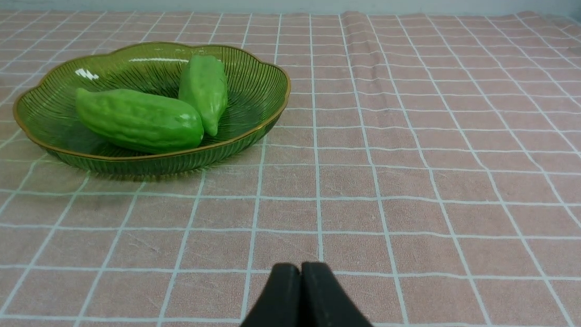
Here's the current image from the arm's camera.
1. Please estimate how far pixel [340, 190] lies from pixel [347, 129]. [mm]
About 102 mm, straight-line.
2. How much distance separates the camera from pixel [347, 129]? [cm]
47.1 cm, roughly.
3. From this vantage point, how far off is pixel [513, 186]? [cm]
It's roughly 39.8 cm from the lens.
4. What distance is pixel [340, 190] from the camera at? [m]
Approximately 0.386 m.
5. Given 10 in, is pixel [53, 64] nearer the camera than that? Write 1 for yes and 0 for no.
0
